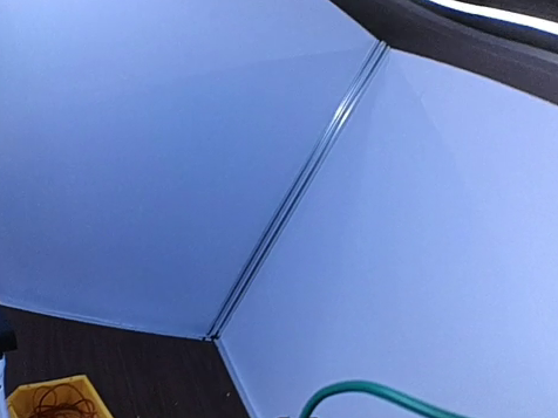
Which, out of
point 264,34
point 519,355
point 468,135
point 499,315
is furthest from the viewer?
point 264,34

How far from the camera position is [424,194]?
0.738 meters

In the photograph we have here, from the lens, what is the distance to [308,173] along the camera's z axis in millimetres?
1014

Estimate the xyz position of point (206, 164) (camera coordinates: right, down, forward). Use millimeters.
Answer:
(-165, -102, 901)

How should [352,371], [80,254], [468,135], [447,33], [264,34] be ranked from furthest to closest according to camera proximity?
[447,33] → [80,254] → [264,34] → [352,371] → [468,135]

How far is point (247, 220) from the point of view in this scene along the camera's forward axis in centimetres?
102.8

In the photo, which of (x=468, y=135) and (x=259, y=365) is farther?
(x=259, y=365)

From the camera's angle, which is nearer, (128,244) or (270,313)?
(128,244)

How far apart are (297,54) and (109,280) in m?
0.709

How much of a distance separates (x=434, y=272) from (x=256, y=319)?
0.521 metres

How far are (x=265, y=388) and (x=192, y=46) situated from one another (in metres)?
0.805

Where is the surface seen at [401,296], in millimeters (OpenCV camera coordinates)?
(231, 165, 713)

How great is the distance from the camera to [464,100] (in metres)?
0.719

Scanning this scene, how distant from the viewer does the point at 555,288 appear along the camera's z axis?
494 millimetres

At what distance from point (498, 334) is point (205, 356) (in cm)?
75.3

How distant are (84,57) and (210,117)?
302 millimetres

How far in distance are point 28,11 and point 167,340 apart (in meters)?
0.848

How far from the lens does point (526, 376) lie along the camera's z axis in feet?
1.587

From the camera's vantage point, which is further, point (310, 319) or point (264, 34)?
point (310, 319)

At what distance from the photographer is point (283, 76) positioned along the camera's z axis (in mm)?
875

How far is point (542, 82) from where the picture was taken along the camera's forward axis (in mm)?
2376

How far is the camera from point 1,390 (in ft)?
1.127

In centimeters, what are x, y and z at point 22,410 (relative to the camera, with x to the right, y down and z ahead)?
(-45.8, 35.1, 54.1)
